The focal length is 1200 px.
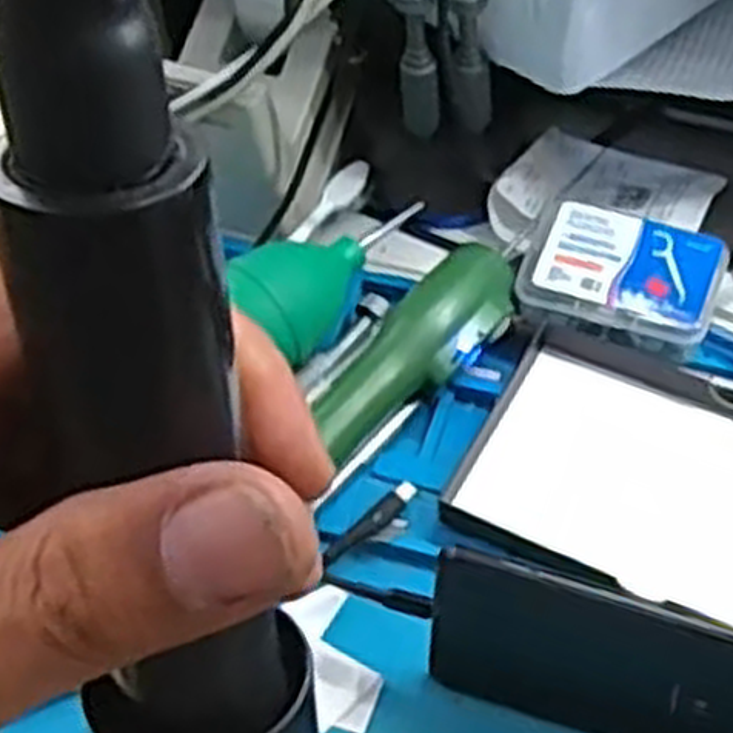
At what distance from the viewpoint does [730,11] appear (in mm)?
563

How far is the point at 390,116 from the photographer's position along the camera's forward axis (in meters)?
0.563

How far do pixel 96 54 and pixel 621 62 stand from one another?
16.20 inches

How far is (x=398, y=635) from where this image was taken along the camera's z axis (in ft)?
1.536

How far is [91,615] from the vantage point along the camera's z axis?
16.5cm

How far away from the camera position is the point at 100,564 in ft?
0.539

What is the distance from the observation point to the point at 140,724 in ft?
0.685

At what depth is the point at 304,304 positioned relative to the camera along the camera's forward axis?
0.518m

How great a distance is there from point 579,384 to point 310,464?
652 millimetres

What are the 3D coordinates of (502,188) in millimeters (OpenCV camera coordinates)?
(65, -84, 569)

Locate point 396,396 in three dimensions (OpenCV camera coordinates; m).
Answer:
(0.013, 0.013, 0.499)

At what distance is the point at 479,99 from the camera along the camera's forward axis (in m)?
0.539

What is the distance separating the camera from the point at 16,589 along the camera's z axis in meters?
0.165

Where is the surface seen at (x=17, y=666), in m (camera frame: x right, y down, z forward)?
(-0.046, 0.040, 0.165)

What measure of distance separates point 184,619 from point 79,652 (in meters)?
0.014

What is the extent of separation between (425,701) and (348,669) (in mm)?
32
